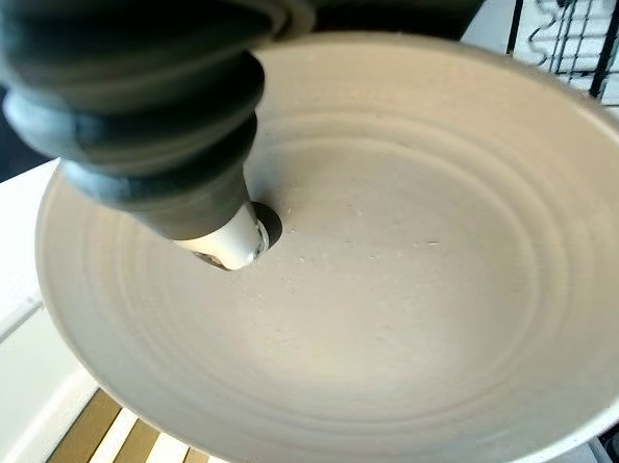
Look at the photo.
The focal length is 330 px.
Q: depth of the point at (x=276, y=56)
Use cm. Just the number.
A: 8.0
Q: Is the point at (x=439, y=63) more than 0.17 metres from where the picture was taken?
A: no
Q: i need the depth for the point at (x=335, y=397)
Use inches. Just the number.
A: 6.3
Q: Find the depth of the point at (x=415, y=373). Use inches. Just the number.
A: 5.9
